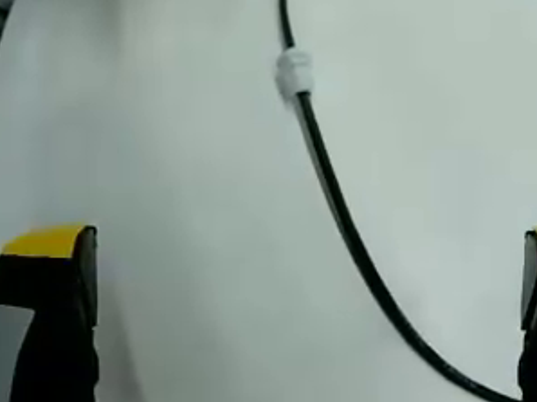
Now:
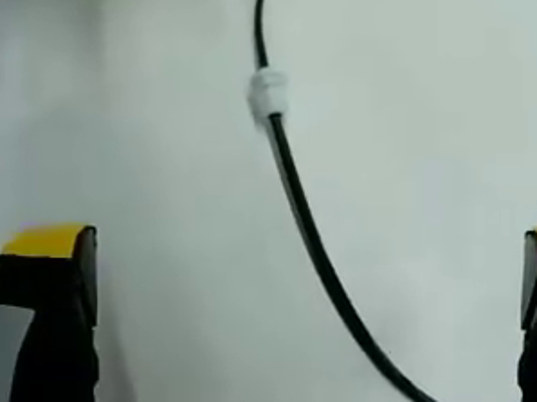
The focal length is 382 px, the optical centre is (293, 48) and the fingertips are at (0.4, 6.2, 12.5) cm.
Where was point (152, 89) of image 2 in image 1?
[178, 72]
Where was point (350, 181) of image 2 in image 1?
[376, 157]
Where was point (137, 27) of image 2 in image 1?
[161, 14]
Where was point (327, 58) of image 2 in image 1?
[351, 39]
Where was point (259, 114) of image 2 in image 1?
[287, 92]
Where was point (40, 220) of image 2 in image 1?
[50, 217]
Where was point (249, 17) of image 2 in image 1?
out of view
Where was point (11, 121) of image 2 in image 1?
[33, 112]
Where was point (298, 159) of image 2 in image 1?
[325, 136]
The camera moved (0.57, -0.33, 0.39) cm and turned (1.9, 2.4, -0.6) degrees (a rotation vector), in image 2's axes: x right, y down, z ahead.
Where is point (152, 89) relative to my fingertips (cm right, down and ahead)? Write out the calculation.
Same point in image 1: (178, 72)
Lens distortion: small
Without the rotation = (178, 72) rotated by (-1.9, -2.4, 0.6) degrees = (160, 84)
Shift in x = 160 - 152 = 8 px, too small to triangulate
Depth ~ 25.1 cm
Right of the camera ~ -9.8 cm
Down from the camera ~ 2.8 cm
Offset = (right, down, depth) - fingertips = (-9.8, 2.8, 25.1) - (0.4, 6.2, 12.5) = (-10.2, -3.4, 12.6) cm
Would the fingertips close on that exact spot? no
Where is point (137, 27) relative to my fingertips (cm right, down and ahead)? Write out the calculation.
Same point in image 1: (161, 14)
Lens distortion: small
Without the rotation = (161, 14) rotated by (-1.9, -2.4, 0.6) degrees = (143, 25)
Shift in x = 143 - 137 = 6 px, too small to triangulate
Depth ~ 29.5 cm
Right of the camera ~ -12.8 cm
Down from the camera ~ -1.7 cm
Offset = (right, down, depth) - fingertips = (-12.8, -1.7, 29.5) - (0.4, 6.2, 12.5) = (-13.2, -7.9, 17.0) cm
Would the fingertips close on that exact spot? no
